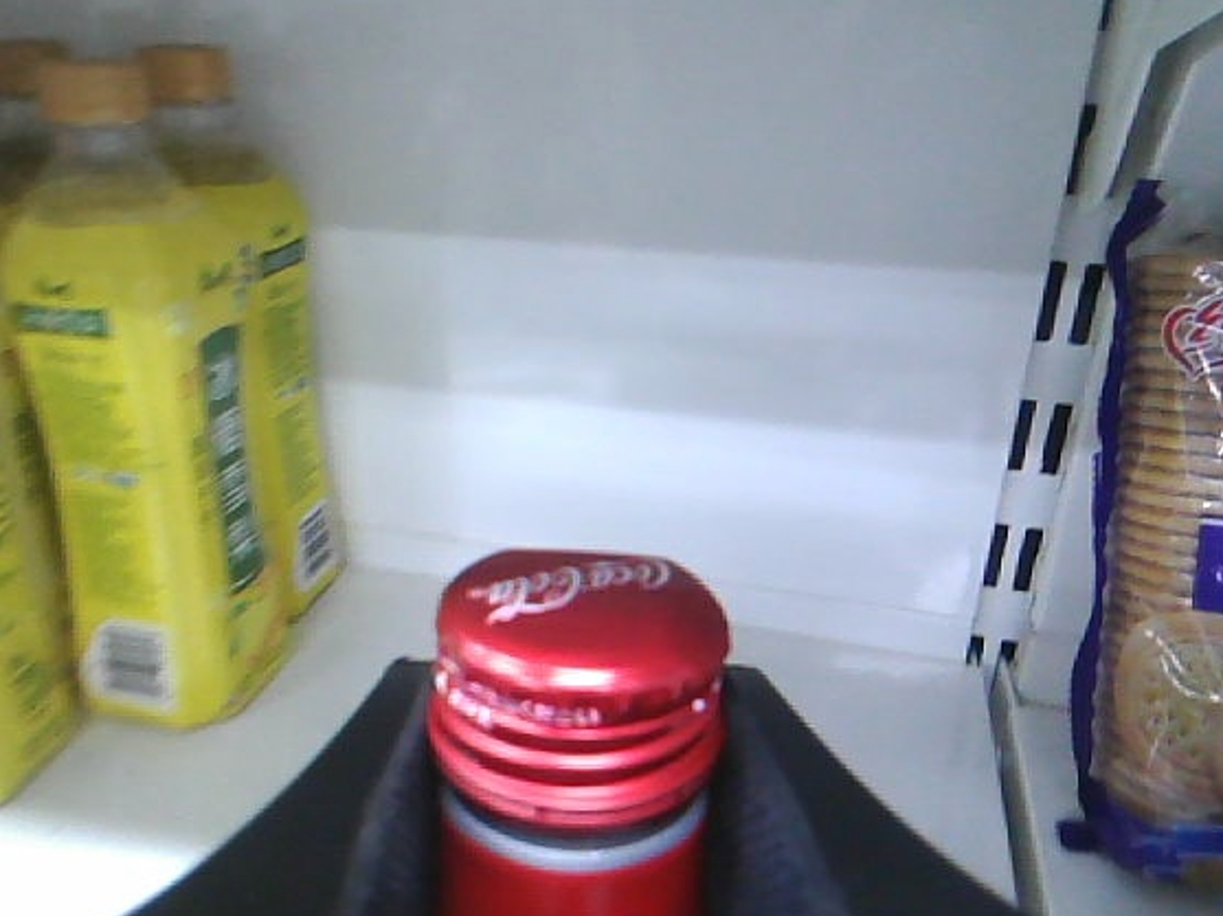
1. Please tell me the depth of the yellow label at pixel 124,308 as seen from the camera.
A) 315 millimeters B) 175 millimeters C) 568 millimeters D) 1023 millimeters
A
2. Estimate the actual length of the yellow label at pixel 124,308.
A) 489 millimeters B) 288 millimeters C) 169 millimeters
C
